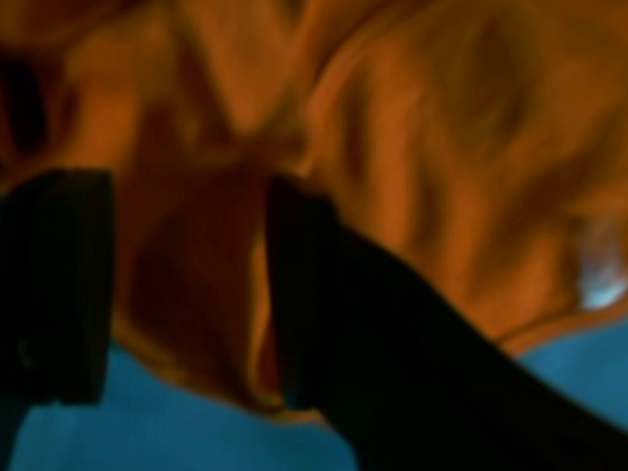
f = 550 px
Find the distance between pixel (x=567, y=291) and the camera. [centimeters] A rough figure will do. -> Approx. 22 cm
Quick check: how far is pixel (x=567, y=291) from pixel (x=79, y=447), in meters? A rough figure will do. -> Approx. 0.18 m
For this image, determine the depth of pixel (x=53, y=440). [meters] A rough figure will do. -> Approx. 0.15 m
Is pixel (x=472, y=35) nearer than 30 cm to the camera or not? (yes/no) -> Yes
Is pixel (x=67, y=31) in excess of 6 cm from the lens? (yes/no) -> Yes
